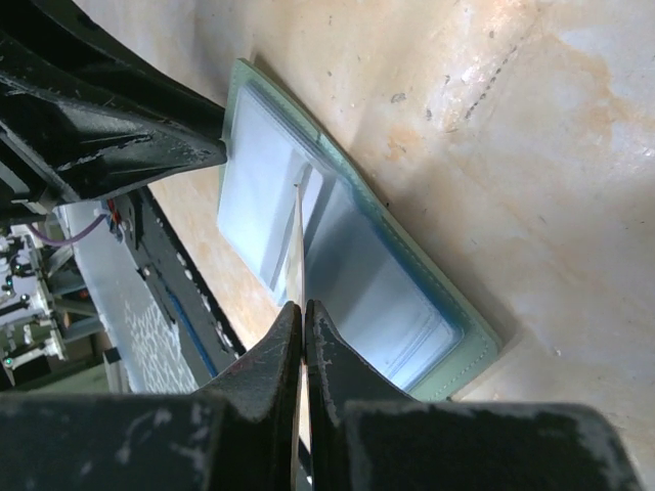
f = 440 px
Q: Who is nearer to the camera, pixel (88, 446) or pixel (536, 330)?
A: Pixel (88, 446).
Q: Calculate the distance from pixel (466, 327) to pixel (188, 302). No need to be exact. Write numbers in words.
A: Twelve inches.
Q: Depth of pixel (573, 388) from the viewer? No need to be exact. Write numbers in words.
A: Five inches.
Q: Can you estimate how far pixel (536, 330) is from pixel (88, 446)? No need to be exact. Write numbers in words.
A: Five inches.
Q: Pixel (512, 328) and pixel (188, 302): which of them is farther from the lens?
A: Pixel (188, 302).
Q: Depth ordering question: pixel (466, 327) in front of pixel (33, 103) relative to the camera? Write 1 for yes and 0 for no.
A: 1
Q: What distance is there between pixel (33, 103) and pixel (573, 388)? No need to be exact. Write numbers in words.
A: Nine inches.
